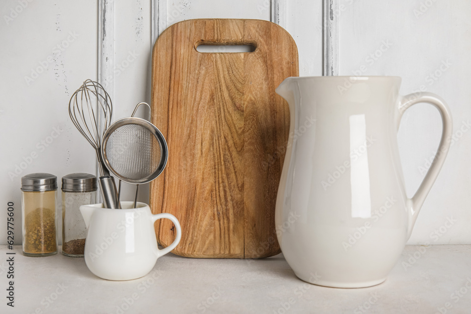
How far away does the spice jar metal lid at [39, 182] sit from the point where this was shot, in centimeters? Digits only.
65.7

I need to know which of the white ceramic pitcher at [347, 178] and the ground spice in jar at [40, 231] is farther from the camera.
ground spice in jar

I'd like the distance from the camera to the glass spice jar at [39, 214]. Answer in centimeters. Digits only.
66.6

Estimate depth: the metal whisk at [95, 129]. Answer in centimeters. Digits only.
71.8

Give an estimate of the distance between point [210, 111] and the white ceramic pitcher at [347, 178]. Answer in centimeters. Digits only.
20.7

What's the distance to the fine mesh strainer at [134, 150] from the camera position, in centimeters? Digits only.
63.7

